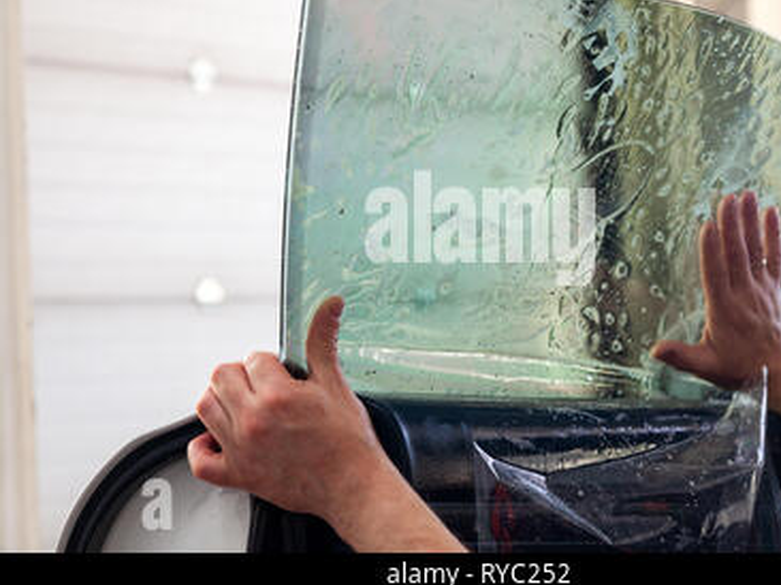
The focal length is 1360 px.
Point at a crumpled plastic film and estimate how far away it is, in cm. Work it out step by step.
Pixel: (634, 492)
Edge pixels: (476, 519), (762, 468)
Apparent span = sqrt((762 - 476)^2 + (519 - 468)^2) = 291 px
Physical span: about 27.0 cm
Depth = focal length * physical span / apparent span = 1360 * 27.0 / 291 = 126.2 cm
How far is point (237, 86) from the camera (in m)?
1.20
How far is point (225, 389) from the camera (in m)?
1.18
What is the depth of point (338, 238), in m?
1.22
